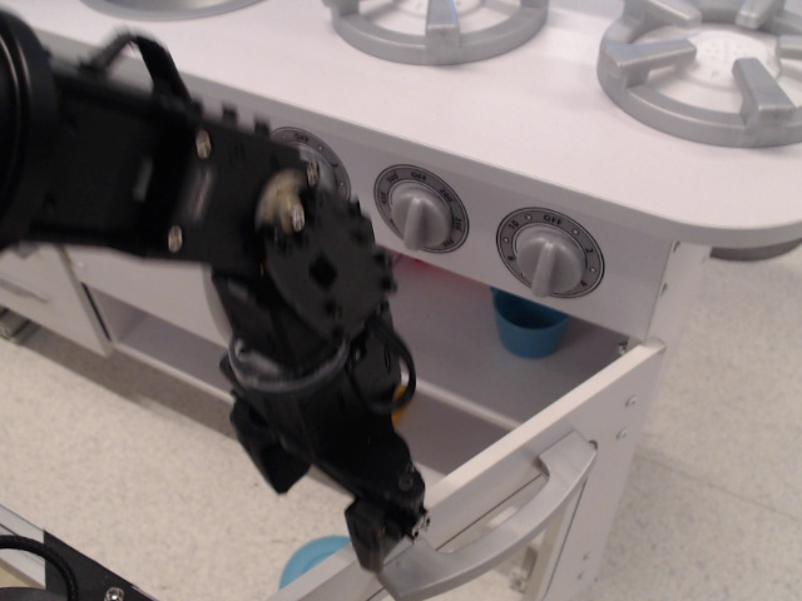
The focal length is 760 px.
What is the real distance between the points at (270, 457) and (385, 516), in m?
0.07
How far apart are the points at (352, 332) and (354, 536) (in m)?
0.09
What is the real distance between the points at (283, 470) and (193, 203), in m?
0.18
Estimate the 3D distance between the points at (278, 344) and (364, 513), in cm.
7.8
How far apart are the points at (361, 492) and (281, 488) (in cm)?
6.9
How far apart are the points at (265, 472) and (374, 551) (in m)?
0.07
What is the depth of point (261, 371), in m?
0.24
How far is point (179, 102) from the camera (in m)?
0.18
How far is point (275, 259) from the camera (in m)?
0.19
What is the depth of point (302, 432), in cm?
26.1
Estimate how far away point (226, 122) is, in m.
0.17
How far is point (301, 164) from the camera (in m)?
0.20
